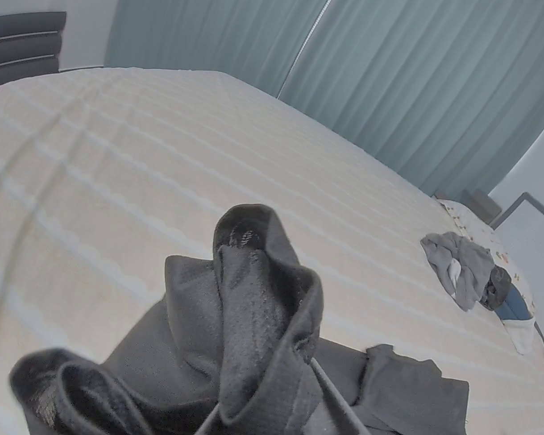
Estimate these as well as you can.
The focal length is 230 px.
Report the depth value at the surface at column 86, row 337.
0.134 m
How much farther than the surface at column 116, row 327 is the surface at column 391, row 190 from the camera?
0.678 m
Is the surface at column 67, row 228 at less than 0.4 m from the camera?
yes
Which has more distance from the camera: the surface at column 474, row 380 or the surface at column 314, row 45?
the surface at column 314, row 45
